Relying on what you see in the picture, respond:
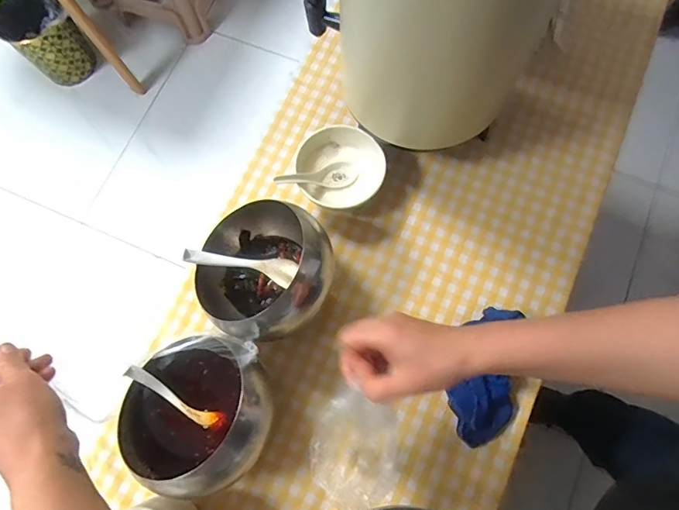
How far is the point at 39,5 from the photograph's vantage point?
1366 mm

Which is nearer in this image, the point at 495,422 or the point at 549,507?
the point at 495,422

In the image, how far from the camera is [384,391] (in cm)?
42.9

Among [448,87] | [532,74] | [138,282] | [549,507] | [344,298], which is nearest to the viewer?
[448,87]

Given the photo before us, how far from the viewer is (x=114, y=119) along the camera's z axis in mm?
1619

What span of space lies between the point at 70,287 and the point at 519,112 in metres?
1.376

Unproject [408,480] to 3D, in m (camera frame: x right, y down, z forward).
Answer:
(0.085, 0.280, 0.582)

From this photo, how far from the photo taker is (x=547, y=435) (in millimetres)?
1230

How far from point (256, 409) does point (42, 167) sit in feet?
4.852

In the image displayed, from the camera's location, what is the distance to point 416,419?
604 millimetres

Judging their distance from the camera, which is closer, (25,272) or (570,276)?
(570,276)

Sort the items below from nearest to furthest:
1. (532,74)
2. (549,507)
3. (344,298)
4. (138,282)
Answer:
(344,298) → (532,74) → (549,507) → (138,282)

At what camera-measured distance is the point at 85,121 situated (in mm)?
1616

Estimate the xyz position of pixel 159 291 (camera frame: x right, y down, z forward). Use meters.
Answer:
(-0.553, 0.111, 1.423)

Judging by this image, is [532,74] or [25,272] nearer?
[532,74]

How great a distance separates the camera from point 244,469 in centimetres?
53.1

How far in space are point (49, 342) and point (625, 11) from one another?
5.462 feet

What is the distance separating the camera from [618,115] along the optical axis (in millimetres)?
731

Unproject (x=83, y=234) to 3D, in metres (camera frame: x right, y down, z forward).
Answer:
(-0.807, -0.065, 1.452)

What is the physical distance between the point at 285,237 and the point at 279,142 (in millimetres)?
163

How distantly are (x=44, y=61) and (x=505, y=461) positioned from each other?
1.702 metres

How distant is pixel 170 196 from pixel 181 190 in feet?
0.131

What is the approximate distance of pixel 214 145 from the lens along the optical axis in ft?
5.307
